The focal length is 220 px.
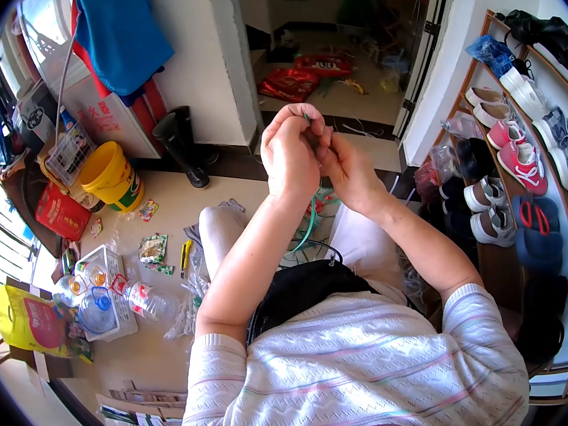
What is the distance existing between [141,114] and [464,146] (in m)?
1.307

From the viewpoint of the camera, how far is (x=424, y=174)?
0.885 m

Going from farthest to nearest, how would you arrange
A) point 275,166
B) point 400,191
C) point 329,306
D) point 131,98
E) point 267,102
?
point 267,102
point 400,191
point 131,98
point 329,306
point 275,166

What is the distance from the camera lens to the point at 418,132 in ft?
2.846

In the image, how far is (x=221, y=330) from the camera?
0.821 ft

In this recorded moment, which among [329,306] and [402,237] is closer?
[402,237]

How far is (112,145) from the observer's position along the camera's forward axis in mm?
892

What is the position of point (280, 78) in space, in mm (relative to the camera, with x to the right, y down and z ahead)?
(-35, -1026, 1474)

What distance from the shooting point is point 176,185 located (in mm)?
1138

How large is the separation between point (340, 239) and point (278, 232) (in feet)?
1.163

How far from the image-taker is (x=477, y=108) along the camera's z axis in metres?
0.437

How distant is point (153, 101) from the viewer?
2.647ft

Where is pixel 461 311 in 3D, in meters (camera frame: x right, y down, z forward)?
(0.215, 0.124, 0.186)

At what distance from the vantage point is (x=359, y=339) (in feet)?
0.679

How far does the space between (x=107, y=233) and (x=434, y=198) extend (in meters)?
1.788

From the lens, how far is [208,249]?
0.500 m

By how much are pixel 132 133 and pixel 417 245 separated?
1163 mm

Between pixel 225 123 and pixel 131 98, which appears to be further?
pixel 225 123

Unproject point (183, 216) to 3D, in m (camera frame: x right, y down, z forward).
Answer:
(-0.516, 0.020, 1.057)

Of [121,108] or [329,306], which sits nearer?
[329,306]

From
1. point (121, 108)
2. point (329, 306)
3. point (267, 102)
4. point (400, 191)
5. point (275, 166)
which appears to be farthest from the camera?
point (267, 102)

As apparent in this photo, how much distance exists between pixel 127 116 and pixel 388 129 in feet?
4.691

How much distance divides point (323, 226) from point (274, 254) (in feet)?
2.380
